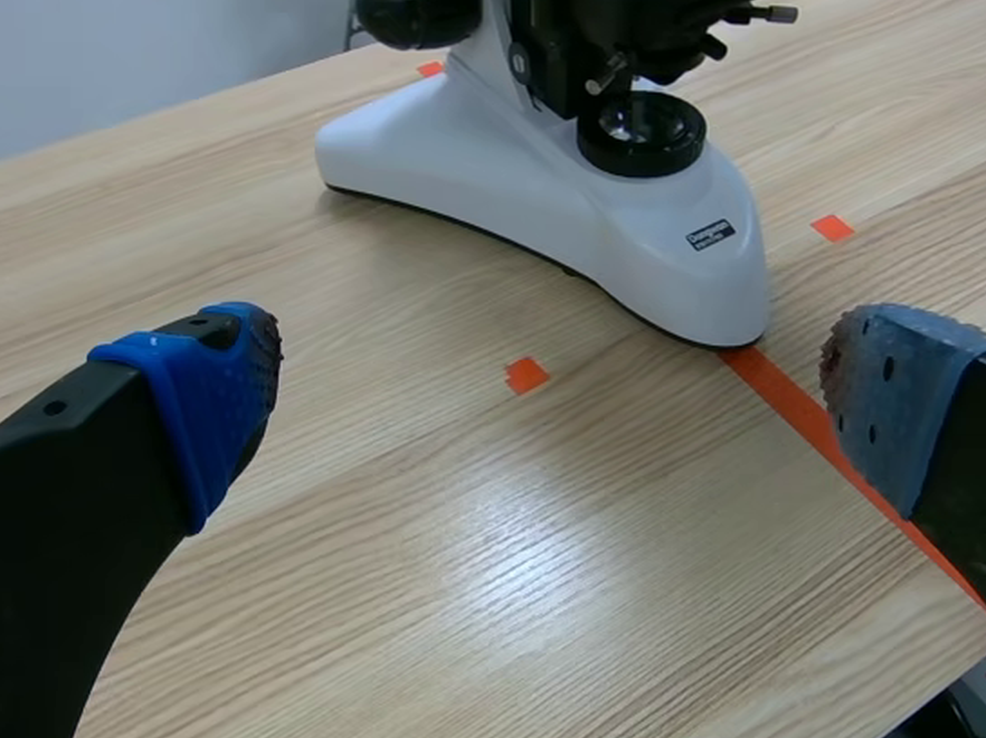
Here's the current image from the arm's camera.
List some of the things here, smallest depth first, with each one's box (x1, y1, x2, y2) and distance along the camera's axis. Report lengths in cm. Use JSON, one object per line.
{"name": "orange tape piece", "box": [505, 356, 550, 394], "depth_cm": 36.2}
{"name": "orange tape piece", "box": [811, 215, 854, 242], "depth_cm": 42.3}

